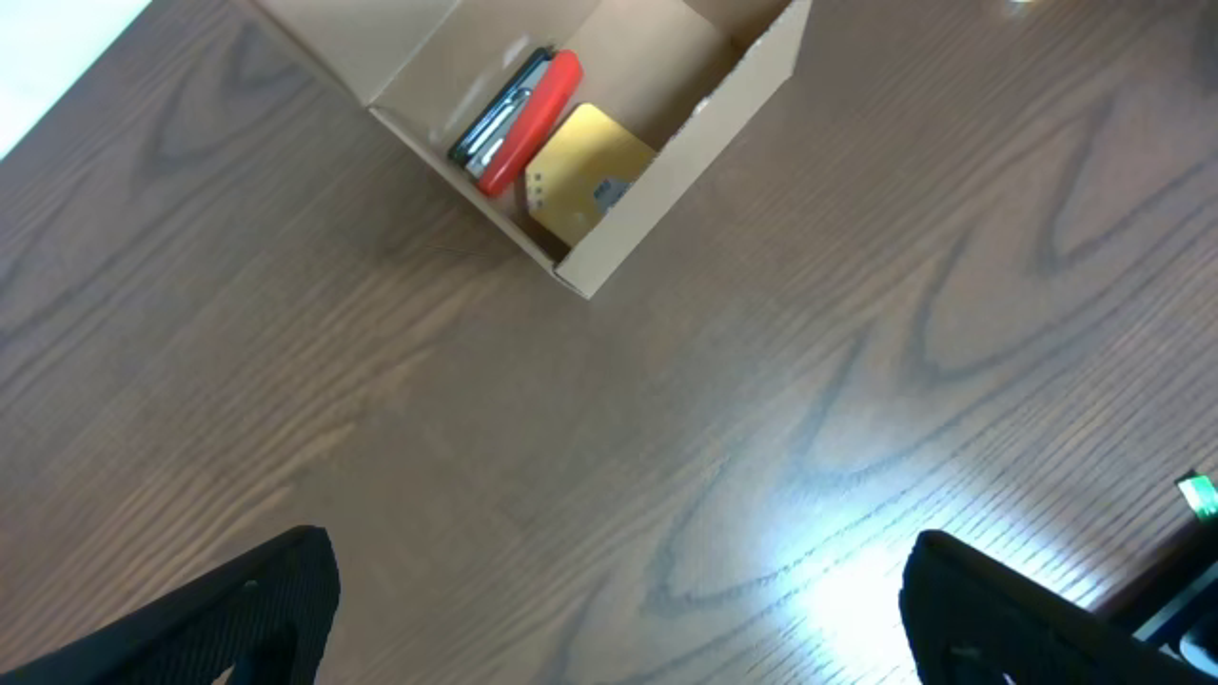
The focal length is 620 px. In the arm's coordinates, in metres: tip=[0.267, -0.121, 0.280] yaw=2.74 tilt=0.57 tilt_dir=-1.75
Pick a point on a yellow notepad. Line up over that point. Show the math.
Yellow notepad: pixel (594, 158)
Going straight down, the gripper lands at: (676, 444)
Gap right in the picture ~ -0.052 m
Gap up in the picture ~ 0.178 m
Picture right, in the arm's axes = (cos(yaw), sin(yaw)) = (cos(2.74), sin(2.74)) = (-0.920, 0.391)
Picture up, in the arm's axes = (-sin(yaw), cos(yaw)) = (-0.391, -0.920)
Move = gap right * picture right + gap up * picture up = -0.052 * (-0.920, 0.391) + 0.178 * (-0.391, -0.920) = (-0.022, -0.184) m
Target = tip + move = (0.267, -0.121) + (-0.022, -0.184) = (0.245, -0.305) m
Length of the move = sqrt((-0.022)**2 + (-0.184)**2) = 0.185 m
Lined up to begin with (within 0.02 m)? 0.185 >= 0.02, so no
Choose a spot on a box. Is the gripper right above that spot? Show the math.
Box: pixel (687, 59)
Going straight down, the gripper lands at: (676, 444)
Gap right in the picture ~ 0.006 m
Gap up in the picture ~ 0.246 m
Picture right, in the arm's axes = (cos(yaw), sin(yaw)) = (cos(2.74), sin(2.74)) = (-0.920, 0.391)
Picture up, in the arm's axes = (-sin(yaw), cos(yaw)) = (-0.391, -0.920)
Move = gap right * picture right + gap up * picture up = 0.006 * (-0.920, 0.391) + 0.246 * (-0.391, -0.920) = (-0.102, -0.224) m
Target = tip + move = (0.267, -0.121) + (-0.102, -0.224) = (0.165, -0.345) m
Length of the move = sqrt((-0.102)**2 + (-0.224)**2) = 0.246 m
Lined up (within 0.02 m)? 0.246 >= 0.02, so no
